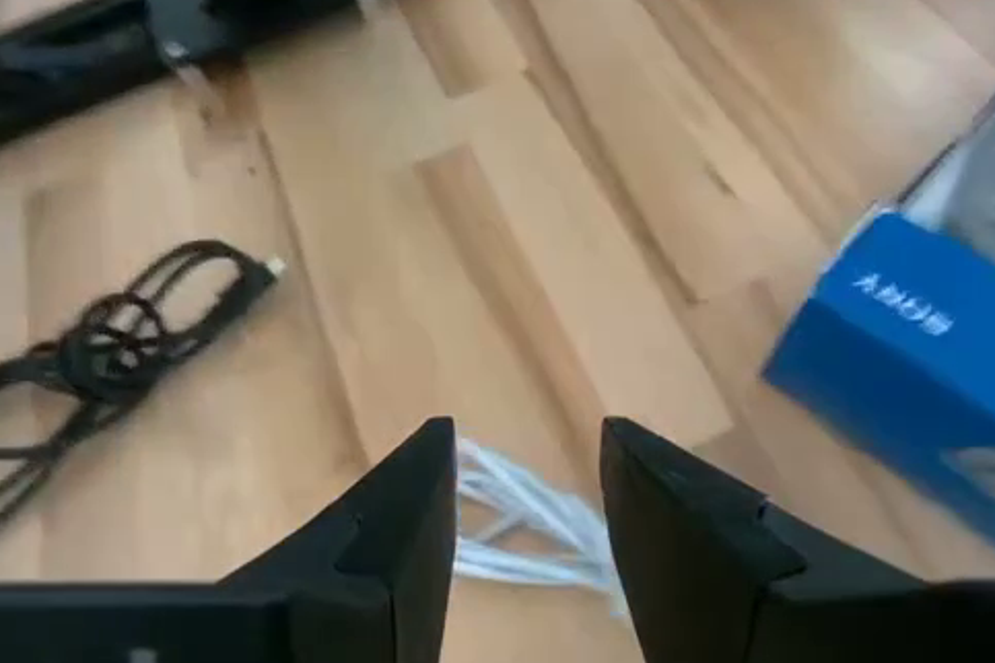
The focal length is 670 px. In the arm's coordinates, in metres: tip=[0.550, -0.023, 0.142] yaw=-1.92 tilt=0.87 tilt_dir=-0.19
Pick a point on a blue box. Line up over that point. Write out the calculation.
Blue box: pixel (956, 351)
Spot straight below the gripper: (579, 569)
Gap right in the picture ≈ 0.110 m
Gap up in the picture ≈ 0.045 m
Picture right, in the arm's axes = (cos(yaw), sin(yaw)) = (cos(-1.92), sin(-1.92)) = (-0.342, -0.940)
Picture up, in the arm's axes = (-sin(yaw), cos(yaw)) = (0.940, -0.342)
Move = gap right × picture right + gap up × picture up = 0.110 × (-0.342, -0.940) + 0.045 × (0.940, -0.342) = (0.005, -0.119) m
New position = tip + move = (0.550, -0.023) + (0.005, -0.119) = (0.555, -0.142) m
Length of the move = √(0.005² + (-0.119)²) = 0.119 m
Lined up before moving (within 0.02 m)? 0.119 ≥ 0.02, so no
